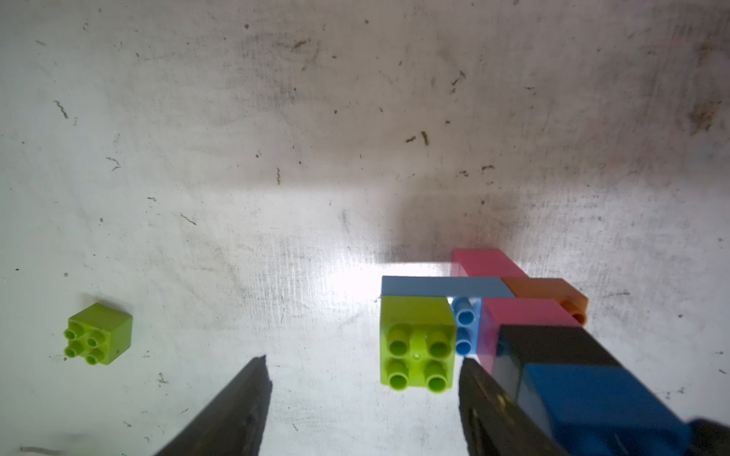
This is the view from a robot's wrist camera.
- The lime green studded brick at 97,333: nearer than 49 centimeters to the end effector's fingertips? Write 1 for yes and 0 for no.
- 1
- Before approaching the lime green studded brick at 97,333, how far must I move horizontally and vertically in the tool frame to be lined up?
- left by 20.0 centimeters and down by 6.4 centimeters
